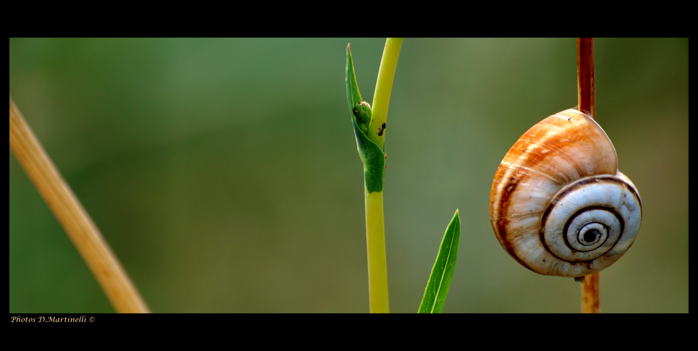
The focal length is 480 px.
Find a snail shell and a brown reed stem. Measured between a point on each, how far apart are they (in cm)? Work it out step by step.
Snail shell: pixel (565, 199), depth ≈ 6.1 cm
Brown reed stem: pixel (591, 111), depth ≈ 6.0 cm
Offset across the image ≈ 1.1 cm
Depth offset = 6.1 - 6.0 = 0.1 cm
Straight-line distance = √(offset across the image² + depth offset²) = √(1.1² + 0.1²) = 1.1 cm
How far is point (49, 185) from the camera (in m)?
0.055
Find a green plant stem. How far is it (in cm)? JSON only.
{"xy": [378, 197], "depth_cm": 5.1}
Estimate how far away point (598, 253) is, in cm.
6.3
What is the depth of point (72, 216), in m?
0.056
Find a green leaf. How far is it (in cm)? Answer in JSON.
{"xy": [361, 140], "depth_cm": 5.2}
